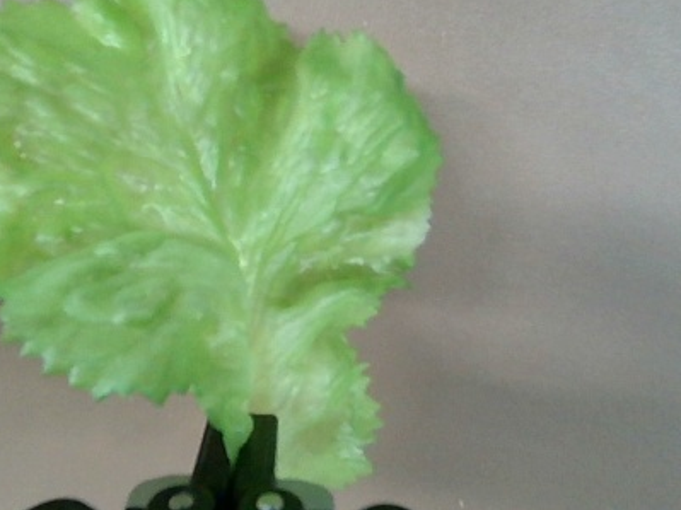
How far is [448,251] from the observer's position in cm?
24.5

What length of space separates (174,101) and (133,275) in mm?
39

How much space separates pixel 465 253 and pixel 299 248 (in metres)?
0.114

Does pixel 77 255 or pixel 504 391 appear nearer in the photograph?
pixel 77 255

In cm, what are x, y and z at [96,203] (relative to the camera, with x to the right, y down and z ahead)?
(-5.3, -1.1, 13.9)

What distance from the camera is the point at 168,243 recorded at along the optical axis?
0.141 metres

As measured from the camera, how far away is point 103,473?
0.264 meters

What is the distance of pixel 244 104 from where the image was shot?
14.0 cm

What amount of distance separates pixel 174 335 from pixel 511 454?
0.564ft

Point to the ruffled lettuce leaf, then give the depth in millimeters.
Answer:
[166,195], 140 millimeters

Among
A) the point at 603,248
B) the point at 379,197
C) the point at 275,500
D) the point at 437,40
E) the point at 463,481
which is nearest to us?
the point at 275,500

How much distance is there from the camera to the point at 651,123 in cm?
23.6

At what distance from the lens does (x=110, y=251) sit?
0.139 meters

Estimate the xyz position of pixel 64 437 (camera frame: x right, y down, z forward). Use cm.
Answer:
(-11.0, 7.3, 25.9)

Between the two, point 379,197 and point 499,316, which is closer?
point 379,197

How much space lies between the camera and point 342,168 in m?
0.145

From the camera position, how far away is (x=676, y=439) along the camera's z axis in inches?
10.56

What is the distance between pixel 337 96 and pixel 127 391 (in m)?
0.078
